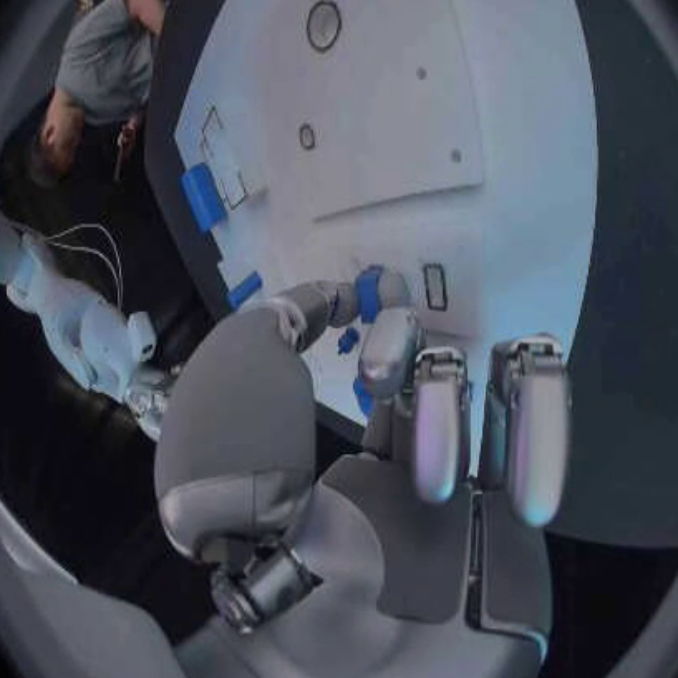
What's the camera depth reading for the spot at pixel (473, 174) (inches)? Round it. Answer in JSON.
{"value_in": 3}
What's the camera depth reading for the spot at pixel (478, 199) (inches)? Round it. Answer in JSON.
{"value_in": 3}
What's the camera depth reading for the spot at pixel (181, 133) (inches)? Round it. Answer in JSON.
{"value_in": 8}
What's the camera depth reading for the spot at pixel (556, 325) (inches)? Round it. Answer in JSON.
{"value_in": 3}
